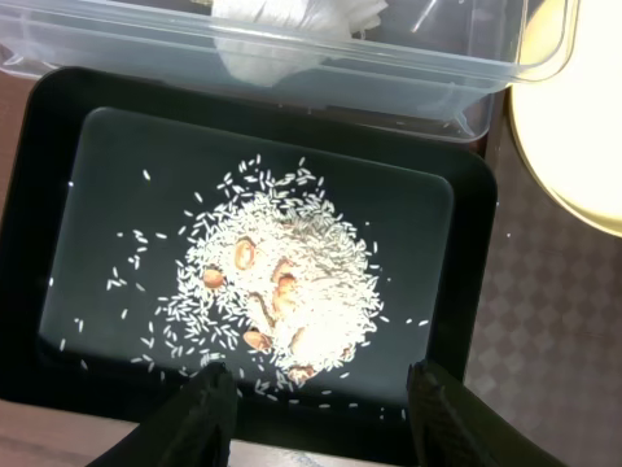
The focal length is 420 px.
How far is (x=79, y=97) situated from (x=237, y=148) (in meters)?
0.097

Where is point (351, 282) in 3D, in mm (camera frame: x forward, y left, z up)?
(273, -27, -31)

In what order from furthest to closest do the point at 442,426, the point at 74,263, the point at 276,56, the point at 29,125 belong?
the point at 74,263
the point at 29,125
the point at 276,56
the point at 442,426

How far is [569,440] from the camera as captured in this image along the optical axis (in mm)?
279

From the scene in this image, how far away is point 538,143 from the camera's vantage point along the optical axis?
0.915 feet

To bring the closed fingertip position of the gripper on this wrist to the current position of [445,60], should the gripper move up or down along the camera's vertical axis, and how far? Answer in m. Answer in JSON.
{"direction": "up", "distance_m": 0.108}

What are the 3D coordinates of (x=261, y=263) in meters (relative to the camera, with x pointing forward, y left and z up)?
(0.270, 0.032, -0.019)

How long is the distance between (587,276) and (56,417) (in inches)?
14.25

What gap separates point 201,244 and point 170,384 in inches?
3.60

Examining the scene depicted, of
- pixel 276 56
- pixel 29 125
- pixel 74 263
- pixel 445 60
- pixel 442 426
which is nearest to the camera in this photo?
pixel 442 426

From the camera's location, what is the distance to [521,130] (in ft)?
0.899

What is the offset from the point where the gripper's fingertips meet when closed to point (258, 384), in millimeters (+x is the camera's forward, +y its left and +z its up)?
(175, 34, -63)

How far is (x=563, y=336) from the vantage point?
281mm

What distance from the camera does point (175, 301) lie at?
0.269m

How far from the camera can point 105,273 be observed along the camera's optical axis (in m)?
0.268

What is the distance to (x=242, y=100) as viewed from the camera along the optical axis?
24.1 centimetres

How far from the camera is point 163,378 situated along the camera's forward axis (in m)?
0.268

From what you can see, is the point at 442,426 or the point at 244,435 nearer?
the point at 442,426

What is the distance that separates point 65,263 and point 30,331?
0.046 m

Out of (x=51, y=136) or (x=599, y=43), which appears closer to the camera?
(x=51, y=136)

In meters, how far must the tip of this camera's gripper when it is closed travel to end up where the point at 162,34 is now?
0.168

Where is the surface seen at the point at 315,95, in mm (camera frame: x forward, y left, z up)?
(258, -3, 85)

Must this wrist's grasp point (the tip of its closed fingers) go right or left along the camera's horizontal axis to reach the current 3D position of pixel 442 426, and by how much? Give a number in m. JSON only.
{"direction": "right", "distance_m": 0.022}

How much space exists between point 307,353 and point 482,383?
11.9cm

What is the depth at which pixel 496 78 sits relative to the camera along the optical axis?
183mm

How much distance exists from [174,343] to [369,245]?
0.140 meters

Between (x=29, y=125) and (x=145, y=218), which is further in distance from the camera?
(x=145, y=218)
